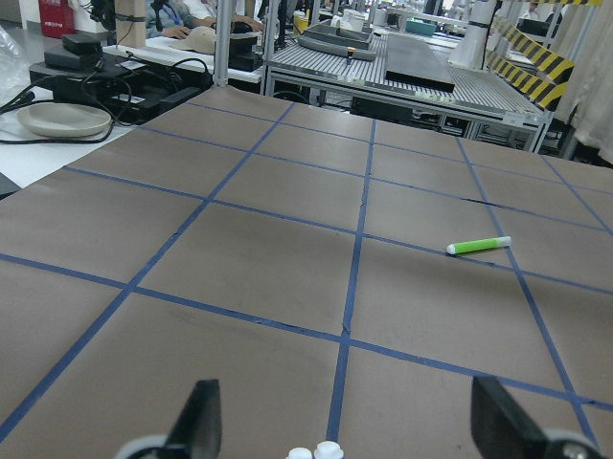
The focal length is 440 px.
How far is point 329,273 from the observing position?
22.30 inches

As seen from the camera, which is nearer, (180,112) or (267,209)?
(267,209)

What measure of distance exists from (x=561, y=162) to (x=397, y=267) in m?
0.798

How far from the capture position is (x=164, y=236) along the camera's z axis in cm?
56.2

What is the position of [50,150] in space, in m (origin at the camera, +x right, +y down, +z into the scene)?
(-0.454, -0.137, 0.771)

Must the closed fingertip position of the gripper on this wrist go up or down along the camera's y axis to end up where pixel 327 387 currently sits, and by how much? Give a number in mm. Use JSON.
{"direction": "down", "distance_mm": 92}

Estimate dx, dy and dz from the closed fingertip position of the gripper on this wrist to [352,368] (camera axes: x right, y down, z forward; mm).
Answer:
(30, 82, 283)

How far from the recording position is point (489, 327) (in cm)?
54.1

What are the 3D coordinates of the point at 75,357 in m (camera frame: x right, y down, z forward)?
(-0.209, 0.114, 0.392)

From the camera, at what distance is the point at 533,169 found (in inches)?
41.82

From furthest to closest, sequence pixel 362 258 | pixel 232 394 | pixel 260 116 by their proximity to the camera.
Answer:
pixel 260 116
pixel 362 258
pixel 232 394

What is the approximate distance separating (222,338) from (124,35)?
42.11 inches

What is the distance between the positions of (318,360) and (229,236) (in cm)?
22.4

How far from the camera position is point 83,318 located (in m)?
0.429

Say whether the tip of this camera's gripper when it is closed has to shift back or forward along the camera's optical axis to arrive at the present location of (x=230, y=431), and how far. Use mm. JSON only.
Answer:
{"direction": "forward", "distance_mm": 202}

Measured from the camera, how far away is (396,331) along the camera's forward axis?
50.0 centimetres

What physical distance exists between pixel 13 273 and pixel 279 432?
322 mm

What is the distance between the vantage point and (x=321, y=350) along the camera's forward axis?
45.5cm

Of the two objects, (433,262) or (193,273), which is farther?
(433,262)

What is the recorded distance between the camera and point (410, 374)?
1.480ft

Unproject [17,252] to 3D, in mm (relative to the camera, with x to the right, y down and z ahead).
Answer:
(-323, 27, 488)

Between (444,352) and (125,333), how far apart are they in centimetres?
33.3

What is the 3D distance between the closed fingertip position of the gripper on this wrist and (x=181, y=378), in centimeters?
27.7

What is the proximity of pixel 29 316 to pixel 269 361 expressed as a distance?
0.762 feet

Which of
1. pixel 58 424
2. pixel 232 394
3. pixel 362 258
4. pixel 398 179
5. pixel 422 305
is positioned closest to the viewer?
pixel 58 424

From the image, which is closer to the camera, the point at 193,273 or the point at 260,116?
the point at 193,273

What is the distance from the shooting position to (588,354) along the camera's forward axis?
53.3 cm
